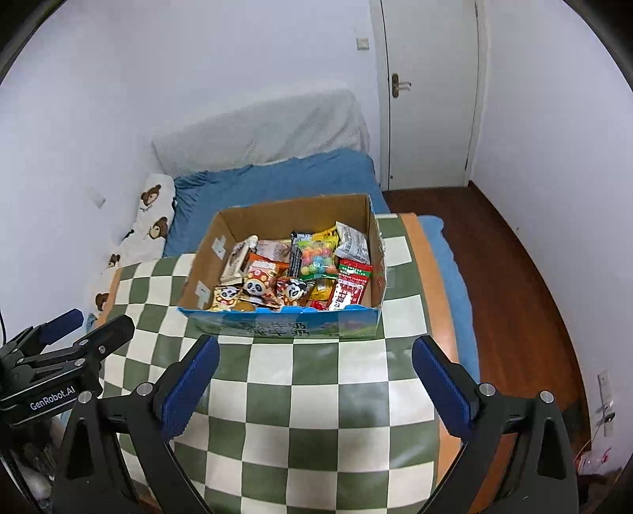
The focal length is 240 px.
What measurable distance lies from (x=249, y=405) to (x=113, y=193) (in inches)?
65.21

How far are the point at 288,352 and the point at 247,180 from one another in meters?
1.80

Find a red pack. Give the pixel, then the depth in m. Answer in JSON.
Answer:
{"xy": [352, 283], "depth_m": 0.475}

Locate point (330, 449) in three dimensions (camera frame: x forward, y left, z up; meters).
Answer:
(0.327, -0.029, -0.309)

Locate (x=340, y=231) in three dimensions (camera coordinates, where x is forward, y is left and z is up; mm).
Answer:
(533, -58, 77)

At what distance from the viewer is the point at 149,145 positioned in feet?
5.20

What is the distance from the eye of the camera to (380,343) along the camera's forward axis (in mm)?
419

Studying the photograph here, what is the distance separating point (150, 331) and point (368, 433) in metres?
0.55

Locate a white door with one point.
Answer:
[427, 91]

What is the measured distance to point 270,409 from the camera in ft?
1.27

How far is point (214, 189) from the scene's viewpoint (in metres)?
1.84

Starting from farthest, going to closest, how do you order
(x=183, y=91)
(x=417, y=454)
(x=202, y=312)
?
(x=183, y=91) > (x=202, y=312) > (x=417, y=454)

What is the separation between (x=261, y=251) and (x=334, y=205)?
7.73 inches

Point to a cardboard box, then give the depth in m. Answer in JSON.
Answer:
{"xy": [285, 325], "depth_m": 0.411}

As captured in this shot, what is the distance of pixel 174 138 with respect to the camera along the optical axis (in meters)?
1.67

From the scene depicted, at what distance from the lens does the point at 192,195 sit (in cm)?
177.3

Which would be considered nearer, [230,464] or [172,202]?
[230,464]

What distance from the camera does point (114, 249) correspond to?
3.935 ft

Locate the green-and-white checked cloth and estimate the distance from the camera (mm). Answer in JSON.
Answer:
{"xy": [316, 415], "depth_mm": 368}

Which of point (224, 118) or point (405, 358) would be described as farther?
point (224, 118)

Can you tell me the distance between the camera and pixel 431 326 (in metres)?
0.41
